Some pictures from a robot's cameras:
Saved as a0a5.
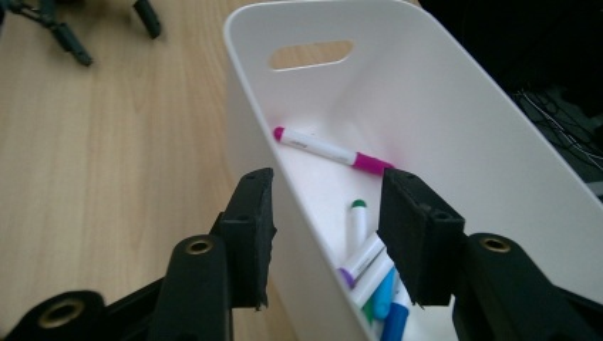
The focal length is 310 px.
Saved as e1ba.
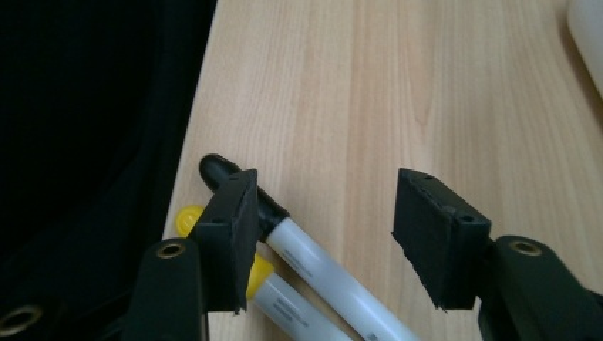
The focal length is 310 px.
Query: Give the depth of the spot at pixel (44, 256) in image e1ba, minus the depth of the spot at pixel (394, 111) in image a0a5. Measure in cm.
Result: -13.9 cm
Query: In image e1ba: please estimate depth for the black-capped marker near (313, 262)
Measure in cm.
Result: 12.5 cm
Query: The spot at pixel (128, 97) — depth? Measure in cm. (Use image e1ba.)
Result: 19.3 cm
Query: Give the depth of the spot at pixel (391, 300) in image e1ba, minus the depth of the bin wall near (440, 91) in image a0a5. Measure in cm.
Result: -13.4 cm
